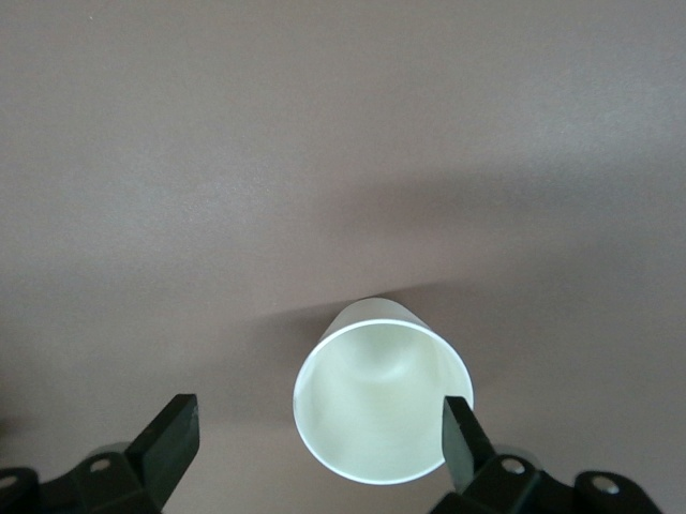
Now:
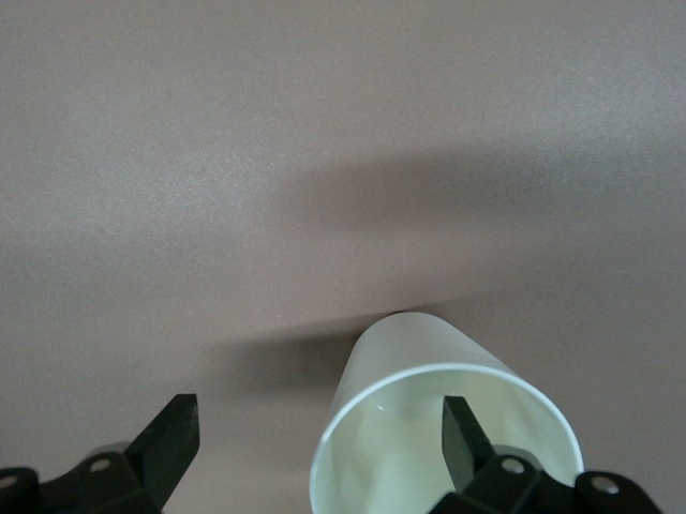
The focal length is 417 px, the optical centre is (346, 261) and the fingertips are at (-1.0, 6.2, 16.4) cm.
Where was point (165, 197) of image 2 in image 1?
[188, 216]
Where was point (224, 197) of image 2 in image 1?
[232, 215]
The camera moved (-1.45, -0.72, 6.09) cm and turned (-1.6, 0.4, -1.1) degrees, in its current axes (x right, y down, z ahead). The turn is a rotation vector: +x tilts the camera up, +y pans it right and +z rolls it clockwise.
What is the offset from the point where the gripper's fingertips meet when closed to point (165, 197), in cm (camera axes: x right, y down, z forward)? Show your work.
Match in image 1: (188, 216)
Lens distortion: small
Corrected for the turn = (188, 216) rotated by (1.6, -0.4, 1.1) degrees = (185, 201)
Disparity in x = 185 - 165 = 20 px
Pixels from centre = 185 - 346 = -161 px
Depth = (focal length * move right - pixels from centre * move ahead) / disparity = (417 * (-1.45) - (-161) * 6.09) / 20 = (-604.65 - (-980.49)) / 20 = 375.84 / 20 = 18.8 cm
Right of the camera = (x - centre x) * depth / focal length = (165 - 346) * 18.8 / 417 = -8.2 cm
Down from the camera = (y - centre y) * depth / focal length = (197 - 261) * 18.8 / 417 = -2.9 cm
From the fingertips = (right, down, depth) - fingertips = (-8.2, -2.9, 18.8) - (-1.0, 6.2, 16.4) = (-7.2, -9.1, 2.4) cm
Would closing now pinch that exact spot? no
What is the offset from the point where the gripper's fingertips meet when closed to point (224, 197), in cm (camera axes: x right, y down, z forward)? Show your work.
Match in image 1: (232, 215)
Lens distortion: small
Corrected for the turn = (232, 215) rotated by (1.6, -0.4, 1.1) degrees = (229, 201)
Disparity in x = 229 - 224 = 5 px, too small to triangulate
Depth by eye: about 18.4 cm
Right of the camera = (x - centre x) * depth / focal length = (224 - 346) * 18.4 / 417 = -5.4 cm
Down from the camera = (y - centre y) * depth / focal length = (197 - 261) * 18.4 / 417 = -2.8 cm
From the fingertips = (right, down, depth) - fingertips = (-5.4, -2.8, 18.4) - (-1.0, 6.2, 16.4) = (-4.4, -9.0, 2.0) cm
Would closing now pinch that exact spot? no
